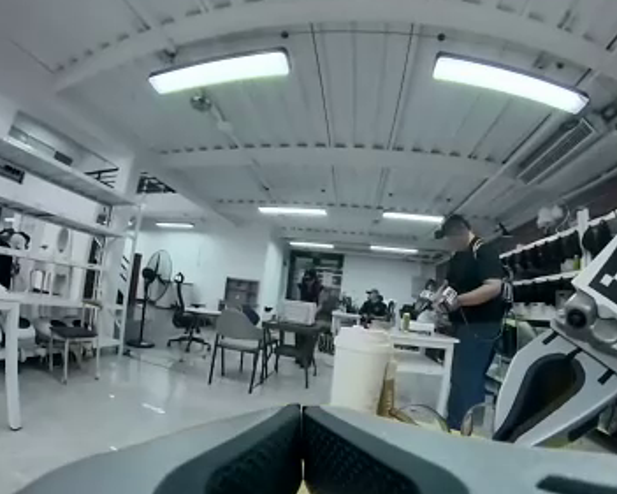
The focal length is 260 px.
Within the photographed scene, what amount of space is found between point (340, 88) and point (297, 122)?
28.05 inches

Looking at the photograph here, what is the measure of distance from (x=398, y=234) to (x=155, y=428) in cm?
430.4

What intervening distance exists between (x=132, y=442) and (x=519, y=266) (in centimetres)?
426.2

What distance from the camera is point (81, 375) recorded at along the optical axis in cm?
176.2

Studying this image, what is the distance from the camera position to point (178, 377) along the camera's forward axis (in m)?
2.31

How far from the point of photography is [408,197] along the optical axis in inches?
174.93

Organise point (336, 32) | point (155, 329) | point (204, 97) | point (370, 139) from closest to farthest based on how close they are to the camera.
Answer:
point (336, 32) → point (204, 97) → point (370, 139) → point (155, 329)

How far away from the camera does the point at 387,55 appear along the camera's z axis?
1909mm

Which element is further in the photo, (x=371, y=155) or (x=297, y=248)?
(x=297, y=248)

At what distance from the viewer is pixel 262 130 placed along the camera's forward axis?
10.335 feet

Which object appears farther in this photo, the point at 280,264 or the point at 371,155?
the point at 280,264

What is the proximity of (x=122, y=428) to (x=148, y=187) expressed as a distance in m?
4.75

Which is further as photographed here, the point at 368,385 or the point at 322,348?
the point at 322,348

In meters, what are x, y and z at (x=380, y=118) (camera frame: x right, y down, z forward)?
(0.770, -1.385, 2.713)

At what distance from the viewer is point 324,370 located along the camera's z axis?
333.5 centimetres

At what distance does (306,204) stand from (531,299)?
3.78 metres

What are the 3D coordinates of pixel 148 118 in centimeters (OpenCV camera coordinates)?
(-195.6, -164.7, 287.8)

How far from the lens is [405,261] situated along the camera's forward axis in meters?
4.53

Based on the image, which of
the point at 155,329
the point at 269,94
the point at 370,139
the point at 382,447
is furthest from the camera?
the point at 155,329

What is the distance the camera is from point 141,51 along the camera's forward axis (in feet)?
5.56

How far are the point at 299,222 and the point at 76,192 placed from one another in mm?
3359

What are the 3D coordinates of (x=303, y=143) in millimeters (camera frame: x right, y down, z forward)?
(-62, -1338, 3347)

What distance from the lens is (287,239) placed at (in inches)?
185.87
